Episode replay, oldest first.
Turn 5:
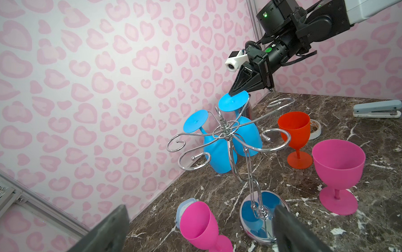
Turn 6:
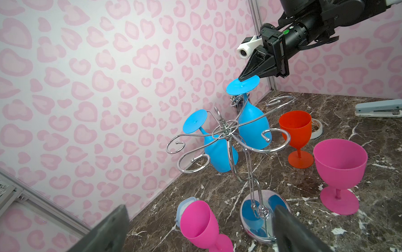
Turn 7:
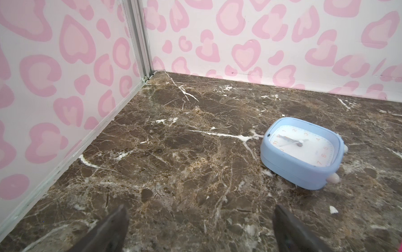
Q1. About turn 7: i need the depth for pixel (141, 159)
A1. Depth: 9.3in.

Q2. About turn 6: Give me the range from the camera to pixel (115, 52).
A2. I'd say 22.0in.

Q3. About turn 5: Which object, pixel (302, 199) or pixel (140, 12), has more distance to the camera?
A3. I'd go with pixel (140, 12).

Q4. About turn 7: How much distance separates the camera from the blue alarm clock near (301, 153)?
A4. Roughly 8.1in from the viewpoint.

